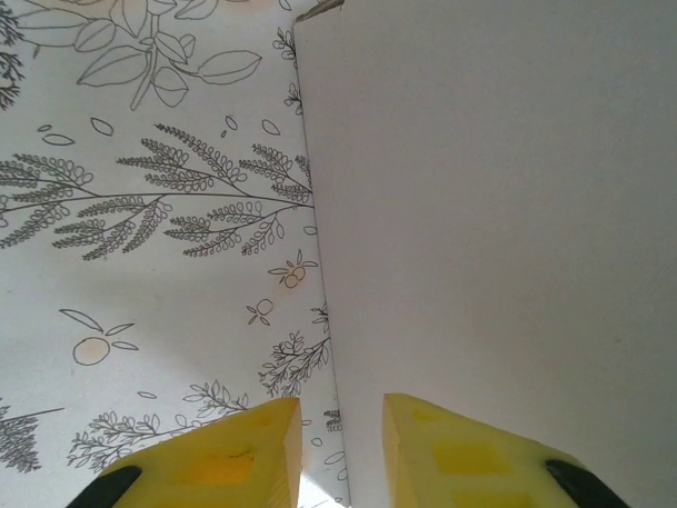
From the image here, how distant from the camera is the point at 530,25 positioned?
3.21 inches

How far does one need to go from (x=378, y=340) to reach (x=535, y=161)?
0.079m

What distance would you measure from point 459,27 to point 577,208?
0.047 m

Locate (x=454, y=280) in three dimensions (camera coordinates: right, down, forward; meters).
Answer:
(0.030, 0.007, 0.112)

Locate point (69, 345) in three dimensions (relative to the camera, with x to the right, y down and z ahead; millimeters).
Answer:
(-69, 24, 110)

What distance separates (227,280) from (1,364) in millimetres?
59

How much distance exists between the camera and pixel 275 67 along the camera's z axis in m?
0.133

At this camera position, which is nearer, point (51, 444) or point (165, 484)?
point (165, 484)

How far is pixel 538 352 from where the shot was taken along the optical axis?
9.5 centimetres

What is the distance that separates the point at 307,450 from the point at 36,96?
0.476 feet

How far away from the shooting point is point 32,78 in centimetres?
9.6

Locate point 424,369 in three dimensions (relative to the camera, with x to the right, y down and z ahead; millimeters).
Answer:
(26, 35, 129)

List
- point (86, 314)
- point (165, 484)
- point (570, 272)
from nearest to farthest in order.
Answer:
1. point (165, 484)
2. point (570, 272)
3. point (86, 314)

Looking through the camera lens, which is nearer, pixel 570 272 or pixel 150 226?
pixel 570 272

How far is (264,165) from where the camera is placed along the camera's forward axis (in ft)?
0.446

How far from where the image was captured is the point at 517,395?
10.2 centimetres

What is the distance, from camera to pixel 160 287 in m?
0.122

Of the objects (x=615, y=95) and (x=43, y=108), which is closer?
(x=615, y=95)

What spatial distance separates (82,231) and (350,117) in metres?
0.079

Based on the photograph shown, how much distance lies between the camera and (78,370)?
11.2 centimetres

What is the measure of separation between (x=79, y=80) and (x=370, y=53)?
0.239 ft

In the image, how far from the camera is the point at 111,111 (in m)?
0.107

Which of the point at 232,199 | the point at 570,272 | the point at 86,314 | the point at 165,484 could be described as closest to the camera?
the point at 165,484
